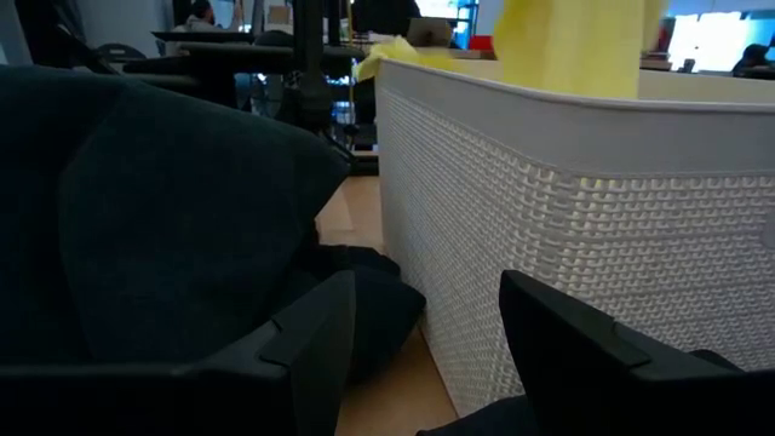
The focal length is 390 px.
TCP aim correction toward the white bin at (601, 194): Right 6.3 cm and up 1.7 cm.
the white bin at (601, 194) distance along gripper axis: 3.4 cm.
